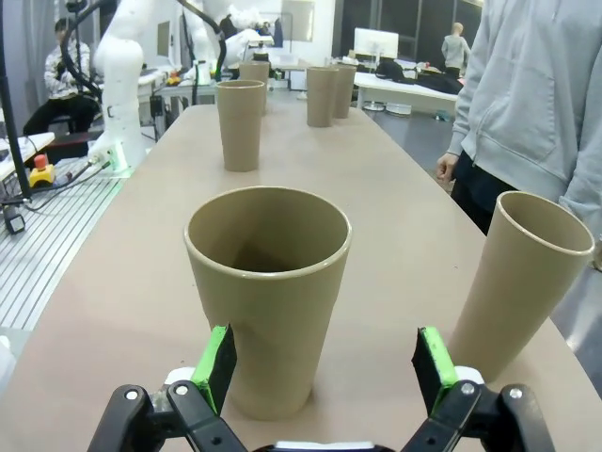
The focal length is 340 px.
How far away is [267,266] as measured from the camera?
242 millimetres

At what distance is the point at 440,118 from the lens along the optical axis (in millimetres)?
4745

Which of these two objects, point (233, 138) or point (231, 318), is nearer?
point (231, 318)

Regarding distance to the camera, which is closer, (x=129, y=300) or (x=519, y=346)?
(x=519, y=346)

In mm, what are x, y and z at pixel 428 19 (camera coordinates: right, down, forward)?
(2205, -3718, 4795)

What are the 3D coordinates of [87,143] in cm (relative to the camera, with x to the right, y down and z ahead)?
(-151.2, -64.6, 203.6)

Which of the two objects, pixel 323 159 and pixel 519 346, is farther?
pixel 323 159

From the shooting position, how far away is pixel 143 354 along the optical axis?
0.914 ft

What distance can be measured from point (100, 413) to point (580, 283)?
2597 millimetres

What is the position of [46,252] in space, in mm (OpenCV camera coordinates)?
(-551, 39, 598)

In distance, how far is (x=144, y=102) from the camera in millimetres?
2390

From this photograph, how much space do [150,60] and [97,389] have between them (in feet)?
13.093

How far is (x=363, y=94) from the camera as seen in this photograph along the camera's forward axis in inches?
70.10

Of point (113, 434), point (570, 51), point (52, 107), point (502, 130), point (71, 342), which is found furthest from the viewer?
point (52, 107)

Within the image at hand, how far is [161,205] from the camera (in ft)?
1.664

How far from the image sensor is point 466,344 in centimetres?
26.0

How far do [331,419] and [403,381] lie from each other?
2.96 inches

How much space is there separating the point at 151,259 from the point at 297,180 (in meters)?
0.300

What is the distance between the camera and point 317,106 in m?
0.869

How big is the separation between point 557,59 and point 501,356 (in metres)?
0.596

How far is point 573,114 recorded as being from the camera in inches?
19.01

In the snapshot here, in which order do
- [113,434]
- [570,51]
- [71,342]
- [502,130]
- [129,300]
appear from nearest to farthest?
[113,434] < [71,342] < [129,300] < [570,51] < [502,130]

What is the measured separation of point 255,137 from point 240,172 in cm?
7.3
